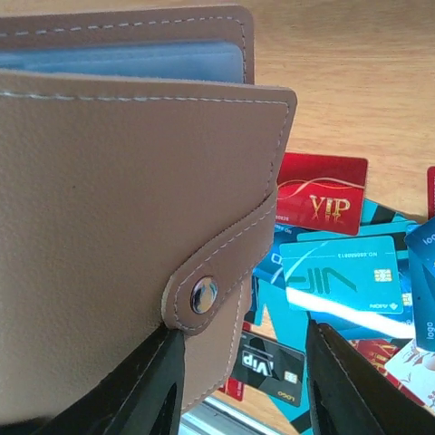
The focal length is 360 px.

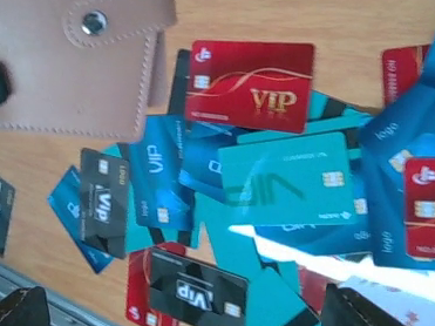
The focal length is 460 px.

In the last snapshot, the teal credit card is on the right.
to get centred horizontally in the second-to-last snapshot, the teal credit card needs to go left.
